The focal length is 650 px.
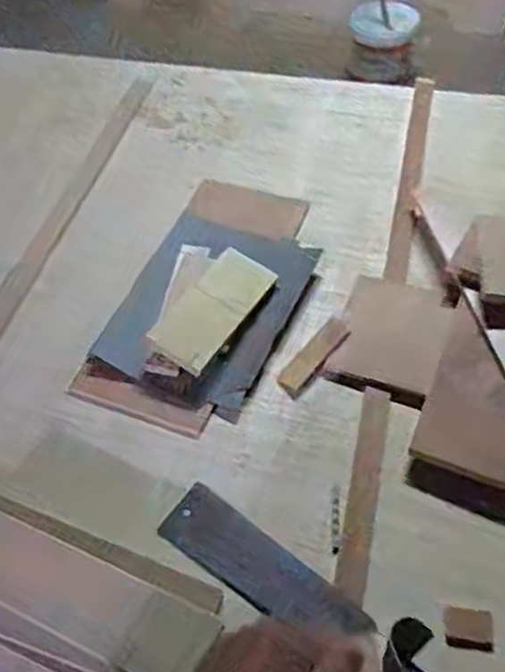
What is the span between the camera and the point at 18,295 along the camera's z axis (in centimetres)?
95.6

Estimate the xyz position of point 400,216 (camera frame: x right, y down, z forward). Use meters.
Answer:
(0.237, -0.193, 1.055)

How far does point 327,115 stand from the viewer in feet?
3.997

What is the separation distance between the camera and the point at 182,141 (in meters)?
1.213

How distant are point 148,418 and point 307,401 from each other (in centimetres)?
20.8

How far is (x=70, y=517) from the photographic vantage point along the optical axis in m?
0.774

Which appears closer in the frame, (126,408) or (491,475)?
(491,475)

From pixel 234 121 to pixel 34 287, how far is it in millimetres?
537

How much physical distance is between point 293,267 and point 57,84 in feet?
2.597

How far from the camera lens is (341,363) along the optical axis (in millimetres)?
873

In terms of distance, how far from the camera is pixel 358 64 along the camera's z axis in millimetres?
2429

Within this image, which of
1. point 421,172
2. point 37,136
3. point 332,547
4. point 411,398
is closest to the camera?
point 332,547

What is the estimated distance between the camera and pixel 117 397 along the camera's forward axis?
851 mm

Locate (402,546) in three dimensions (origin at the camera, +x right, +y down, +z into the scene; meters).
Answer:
(0.165, 0.234, 0.741)

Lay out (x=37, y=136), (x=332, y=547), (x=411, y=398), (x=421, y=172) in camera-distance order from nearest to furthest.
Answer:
(x=332, y=547) < (x=411, y=398) < (x=421, y=172) < (x=37, y=136)

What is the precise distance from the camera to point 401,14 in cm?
238.4

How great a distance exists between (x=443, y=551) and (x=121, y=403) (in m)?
0.424

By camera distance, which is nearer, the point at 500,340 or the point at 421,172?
the point at 500,340

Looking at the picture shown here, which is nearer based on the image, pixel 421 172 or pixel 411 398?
pixel 411 398

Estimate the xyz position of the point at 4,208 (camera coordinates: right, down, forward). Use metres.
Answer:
(-0.548, -0.280, 1.385)

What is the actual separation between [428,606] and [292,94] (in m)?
0.939

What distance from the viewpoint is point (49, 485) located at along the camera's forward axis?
30.83 inches

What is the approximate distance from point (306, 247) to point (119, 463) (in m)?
0.441
